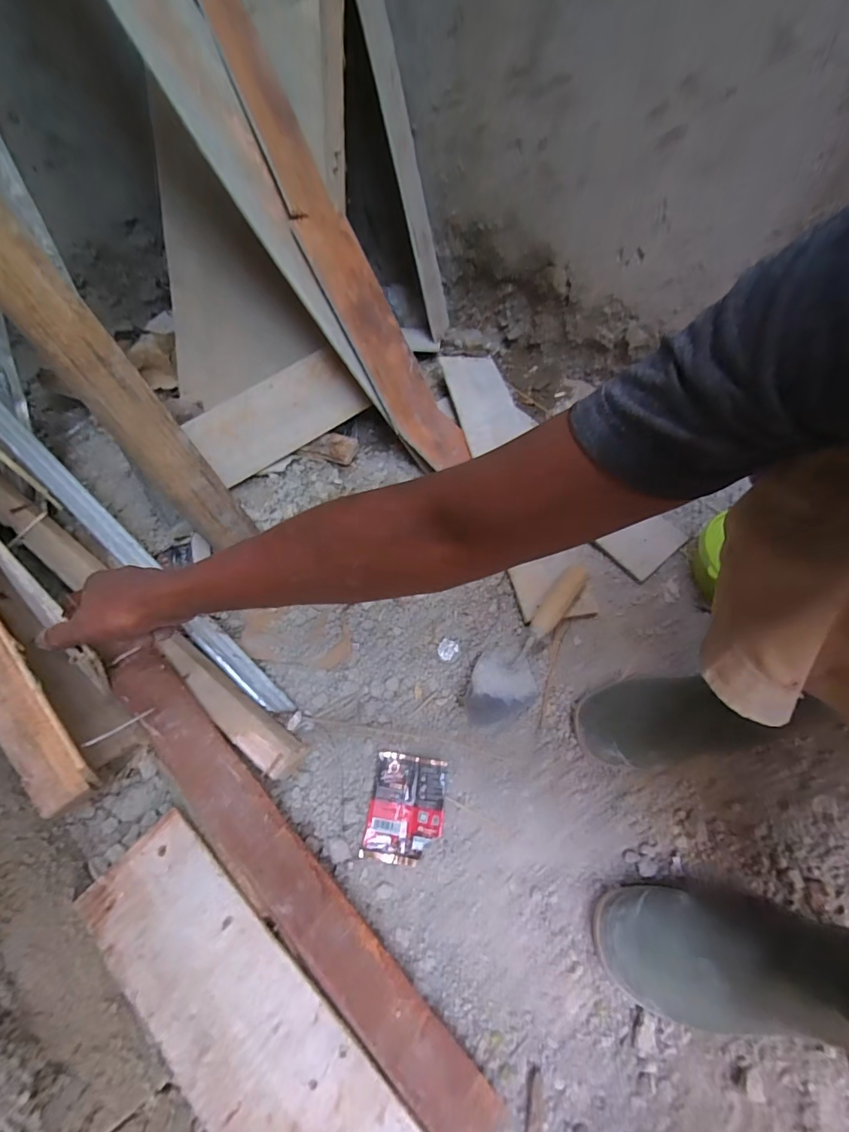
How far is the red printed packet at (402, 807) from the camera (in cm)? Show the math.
Edge pixels: (417, 756), (396, 865)
Physical size: about 13.1 cm
Size in pixels = sqrt((417 - 396)^2 + (865 - 756)^2) = 111 px
Focal length: about 450 px
Distance from the camera = focal length * physical size / size in pixels = 450 * 13.1 / 111 = 53.1 cm
